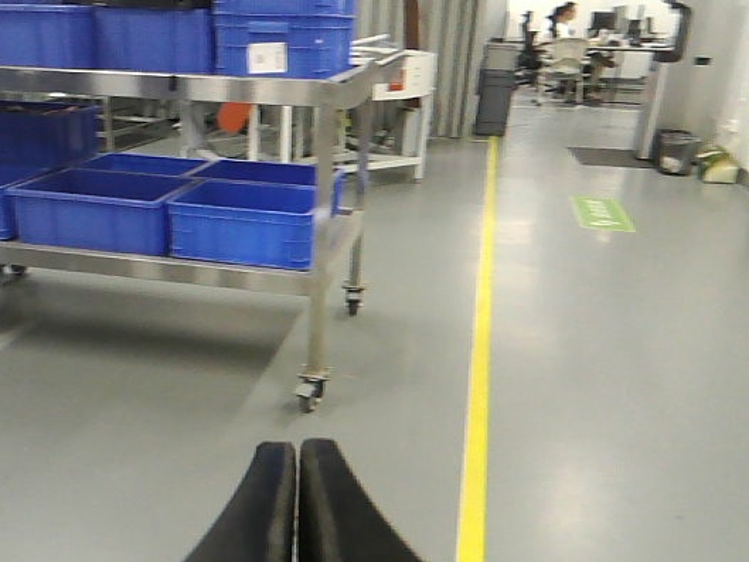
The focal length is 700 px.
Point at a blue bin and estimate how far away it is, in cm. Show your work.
Position in the image: (74, 208)
Endpoints: (13, 202), (166, 216)
Size in pixels = √((166 − 13)² + (216 − 202)²) = 154 px
Physical size ≈ 46.7 cm
Depth = focal length × physical size ÷ size in pixels = 700 × 46.7 ÷ 154 = 212.3 cm
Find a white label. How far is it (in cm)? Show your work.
Position in the image: (265, 55)
Endpoints: (248, 58), (286, 58)
Size in pixels = 286 − 248 = 38 px
Physical size ≈ 10.4 cm
Depth = focal length × physical size ÷ size in pixels = 700 × 10.4 ÷ 38 = 191.6 cm
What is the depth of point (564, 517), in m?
1.61
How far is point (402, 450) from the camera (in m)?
1.83
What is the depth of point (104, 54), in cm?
195.7
